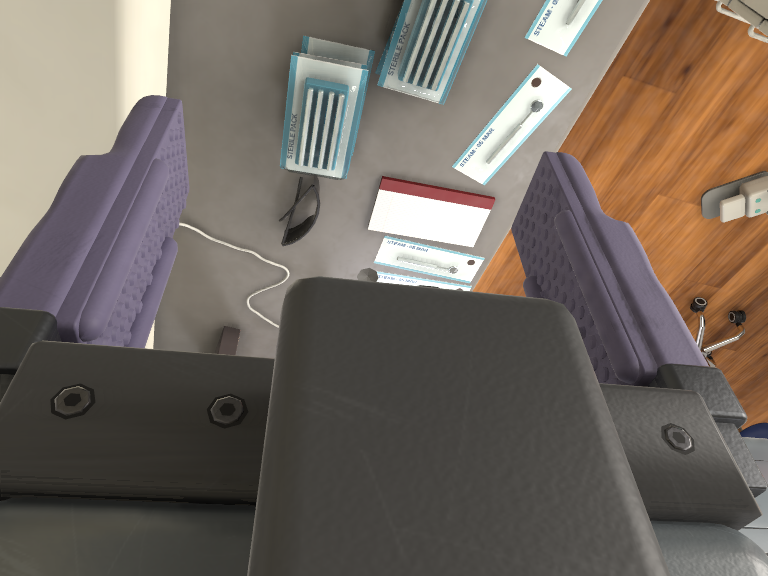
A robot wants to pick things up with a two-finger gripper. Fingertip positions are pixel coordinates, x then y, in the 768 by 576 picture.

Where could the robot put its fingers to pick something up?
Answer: [[283, 200], [321, 215]]

